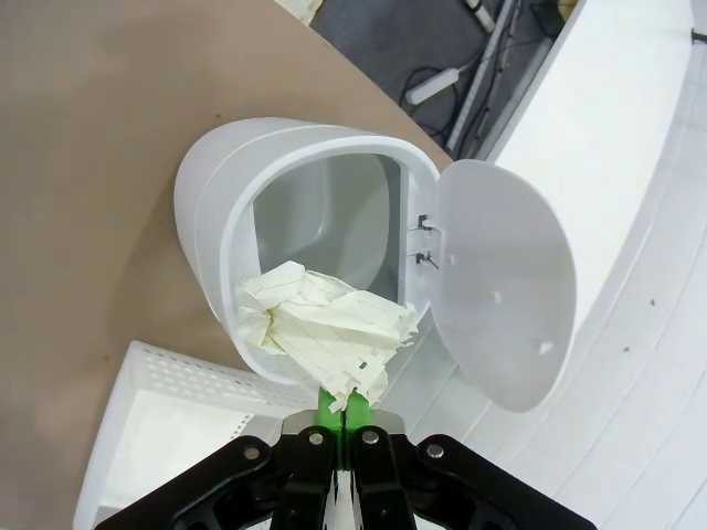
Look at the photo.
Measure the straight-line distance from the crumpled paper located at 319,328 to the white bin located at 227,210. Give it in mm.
66
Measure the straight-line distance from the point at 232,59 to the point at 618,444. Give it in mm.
1318
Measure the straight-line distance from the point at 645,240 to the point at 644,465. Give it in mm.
727
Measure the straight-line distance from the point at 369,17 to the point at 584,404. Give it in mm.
1460
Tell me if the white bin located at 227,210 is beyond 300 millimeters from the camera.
No.
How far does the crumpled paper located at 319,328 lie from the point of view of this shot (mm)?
131
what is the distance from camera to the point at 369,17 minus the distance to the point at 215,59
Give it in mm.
942
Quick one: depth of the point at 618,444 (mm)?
952
